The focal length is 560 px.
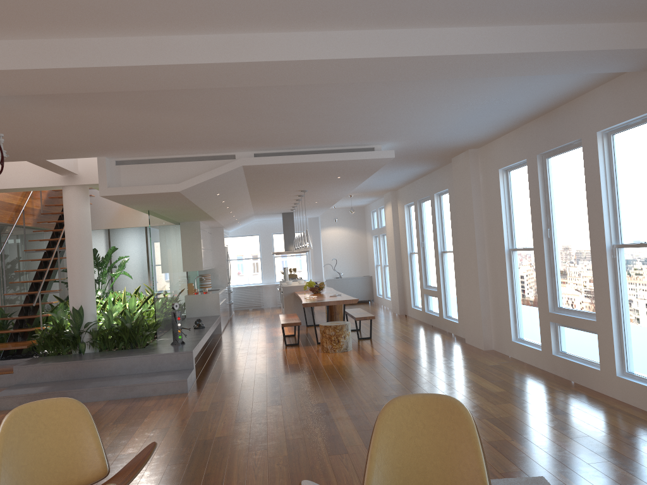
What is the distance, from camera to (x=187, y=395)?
20.1 ft

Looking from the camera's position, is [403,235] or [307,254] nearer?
[403,235]

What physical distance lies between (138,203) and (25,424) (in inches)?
179

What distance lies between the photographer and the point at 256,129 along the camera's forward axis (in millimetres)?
5515

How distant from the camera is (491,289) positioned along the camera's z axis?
743 centimetres

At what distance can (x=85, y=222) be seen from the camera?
743cm

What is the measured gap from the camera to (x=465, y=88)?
4582 millimetres

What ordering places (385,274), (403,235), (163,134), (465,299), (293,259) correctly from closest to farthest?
(163,134) → (465,299) → (403,235) → (385,274) → (293,259)

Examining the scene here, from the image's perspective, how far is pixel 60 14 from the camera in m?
2.96

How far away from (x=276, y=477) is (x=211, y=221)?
8398mm

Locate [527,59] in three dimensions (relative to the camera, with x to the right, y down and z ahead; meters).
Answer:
(1.35, -1.21, 3.70)

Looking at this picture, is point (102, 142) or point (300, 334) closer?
point (102, 142)

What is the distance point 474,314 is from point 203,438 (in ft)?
14.6

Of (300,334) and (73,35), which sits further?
(300,334)

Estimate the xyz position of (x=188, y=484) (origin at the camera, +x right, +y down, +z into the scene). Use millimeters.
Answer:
(-880, 1581, 3655)

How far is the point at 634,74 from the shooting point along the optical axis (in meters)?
4.36

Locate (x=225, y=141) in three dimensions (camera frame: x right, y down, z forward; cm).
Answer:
(-103, -107, 594)

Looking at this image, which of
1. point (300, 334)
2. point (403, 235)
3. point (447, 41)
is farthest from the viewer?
point (403, 235)

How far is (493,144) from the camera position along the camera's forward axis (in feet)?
23.1

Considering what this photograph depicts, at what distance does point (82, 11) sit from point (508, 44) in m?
2.51

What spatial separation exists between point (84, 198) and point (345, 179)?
3.63m

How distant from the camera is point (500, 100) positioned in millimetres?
5052

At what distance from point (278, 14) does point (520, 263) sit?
4656mm
